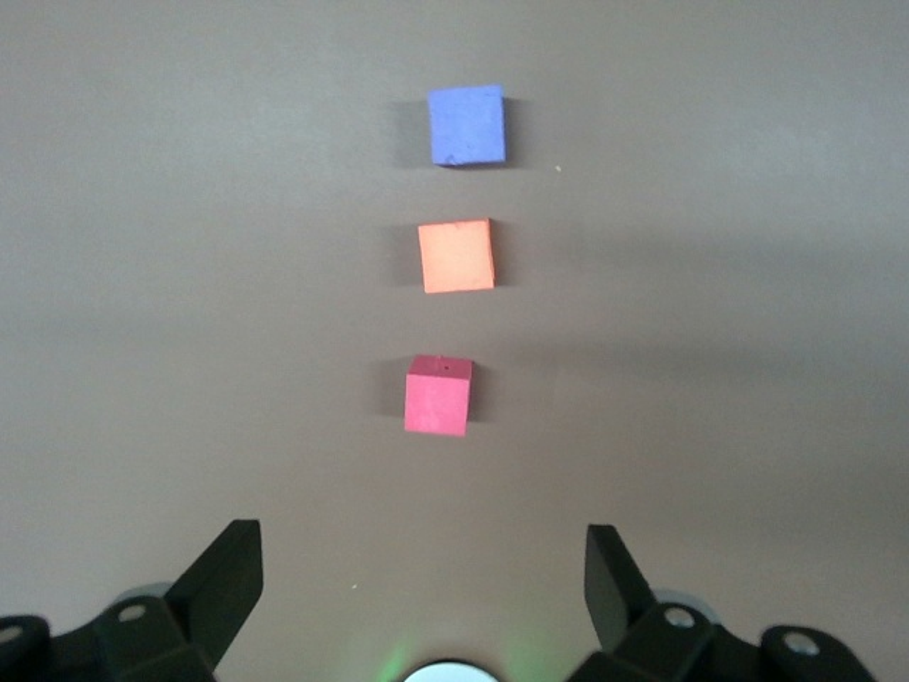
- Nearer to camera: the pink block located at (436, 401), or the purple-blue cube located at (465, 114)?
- The purple-blue cube
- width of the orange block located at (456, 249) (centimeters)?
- About 6 cm
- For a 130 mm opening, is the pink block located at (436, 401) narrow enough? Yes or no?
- Yes
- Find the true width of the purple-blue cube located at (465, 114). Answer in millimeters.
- About 60 mm
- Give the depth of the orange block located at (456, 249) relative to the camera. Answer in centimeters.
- About 48 cm
